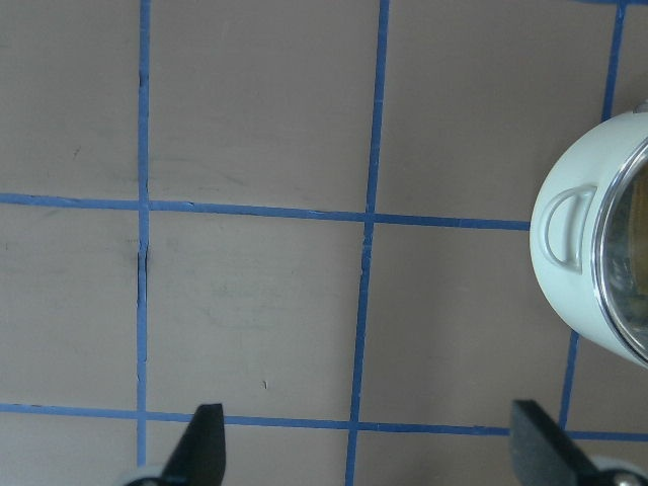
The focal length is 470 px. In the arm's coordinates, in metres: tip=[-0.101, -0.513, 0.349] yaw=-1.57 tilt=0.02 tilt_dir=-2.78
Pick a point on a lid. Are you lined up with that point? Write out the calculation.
Lid: pixel (620, 255)
Spot straight below the gripper: (336, 257)
Error right in the image ≈ 0.294 m
Error up in the image ≈ 0.003 m
Image right, in the arm's axes = (cos(yaw), sin(yaw)) = (cos(-1.57), sin(-1.57)) = (0.001, -1.000)
Image up, in the arm's axes = (-sin(yaw), cos(yaw)) = (1.000, 0.001)
Move = error right × image right + error up × image up = 0.294 × (0.001, -1.000) + 0.003 × (1.000, 0.001) = (0.003, -0.294) m
Goal = tip + move = (-0.101, -0.513) + (0.003, -0.294) = (-0.098, -0.807) m
Distance to move = √(0.003² + (-0.294)²) = 0.294 m
Lined up (within 0.02 m)? 0.294 ≥ 0.02, so no
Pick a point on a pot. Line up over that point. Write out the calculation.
Pot: pixel (588, 237)
Spot straight below the gripper: (336, 257)
Error right in the image ≈ 0.205 m
Error up in the image ≈ 0.033 m
Image right, in the arm's axes = (cos(yaw), sin(yaw)) = (cos(-1.57), sin(-1.57)) = (0.001, -1.000)
Image up, in the arm's axes = (-sin(yaw), cos(yaw)) = (1.000, 0.001)
Move = error right × image right + error up × image up = 0.205 × (0.001, -1.000) + 0.033 × (1.000, 0.001) = (0.033, -0.205) m
Goal = tip + move = (-0.101, -0.513) + (0.033, -0.205) = (-0.068, -0.718) m
Distance to move = √(0.033² + (-0.205)²) = 0.208 m
Lined up before the move (within 0.02 m)? 0.208 ≥ 0.02, so no
